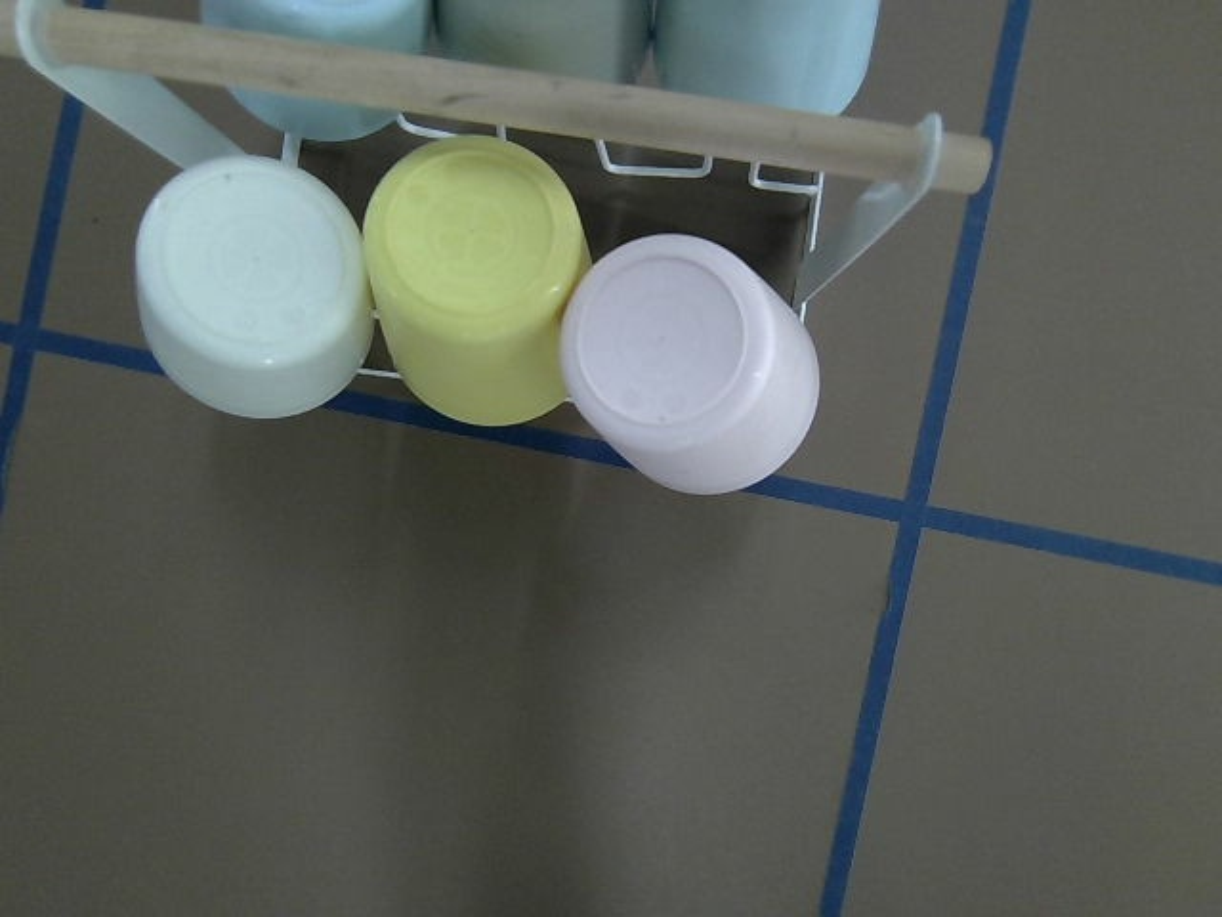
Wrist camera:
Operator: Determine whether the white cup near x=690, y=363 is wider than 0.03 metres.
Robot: Yes
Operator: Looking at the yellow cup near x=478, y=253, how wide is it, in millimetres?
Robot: ~57 millimetres
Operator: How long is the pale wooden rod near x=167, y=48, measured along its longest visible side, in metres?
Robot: ~0.213 metres
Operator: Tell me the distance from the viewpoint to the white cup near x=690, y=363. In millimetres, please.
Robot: ~222 millimetres
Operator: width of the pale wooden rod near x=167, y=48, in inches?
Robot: ~0.5 inches
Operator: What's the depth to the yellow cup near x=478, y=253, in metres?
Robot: ~0.226 metres
